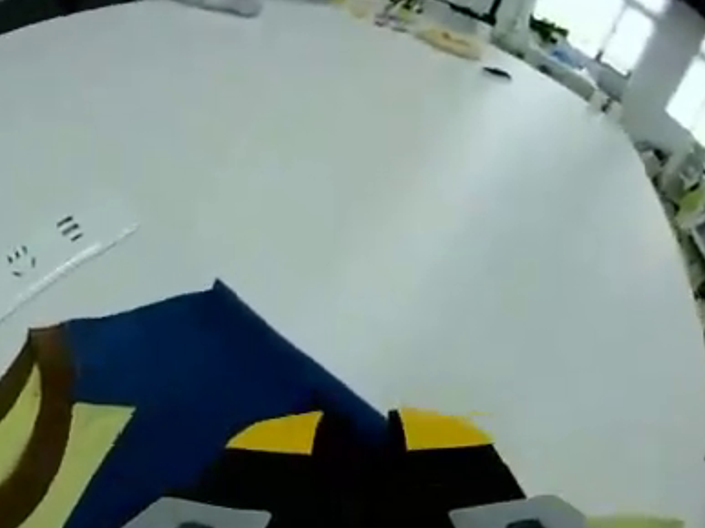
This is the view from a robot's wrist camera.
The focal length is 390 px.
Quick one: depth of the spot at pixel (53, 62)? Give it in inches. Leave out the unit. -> 13.7
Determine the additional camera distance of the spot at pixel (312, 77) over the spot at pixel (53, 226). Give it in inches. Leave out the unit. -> 11.1
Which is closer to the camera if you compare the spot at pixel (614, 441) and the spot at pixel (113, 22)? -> spot at pixel (614, 441)
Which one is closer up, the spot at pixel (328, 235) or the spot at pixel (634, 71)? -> spot at pixel (328, 235)
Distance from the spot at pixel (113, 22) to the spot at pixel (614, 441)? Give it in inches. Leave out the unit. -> 34.6
